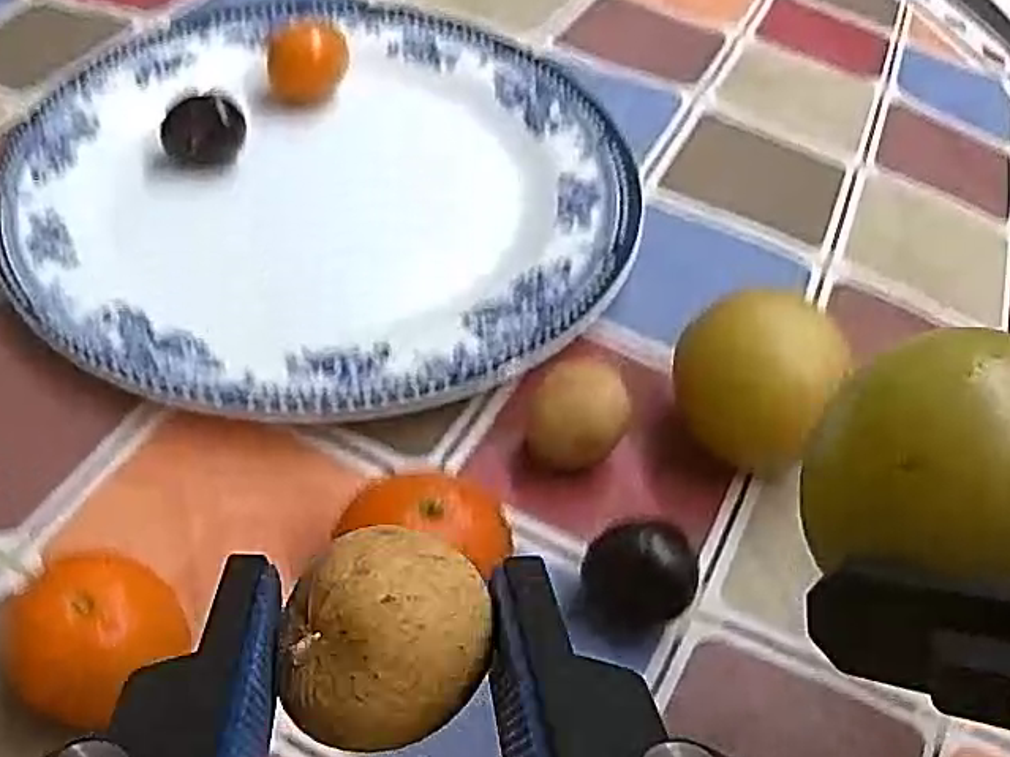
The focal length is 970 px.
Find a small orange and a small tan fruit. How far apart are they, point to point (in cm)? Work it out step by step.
Small orange: at (98, 617), depth ≈ 18.5 cm
Small tan fruit: at (389, 617), depth ≈ 10.5 cm
Gap across the image ≈ 6.3 cm
Depth gap = 18.5 - 10.5 = 8.0 cm
Total distance = sqrt(gap across the image^2 + depth gap^2) = sqrt(6.3^2 + 8.0^2) = 10.2 cm
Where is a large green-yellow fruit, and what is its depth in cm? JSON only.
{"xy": [950, 460], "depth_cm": 11.7}
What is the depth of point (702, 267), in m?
0.311
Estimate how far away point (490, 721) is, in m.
0.204
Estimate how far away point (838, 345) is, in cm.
23.2
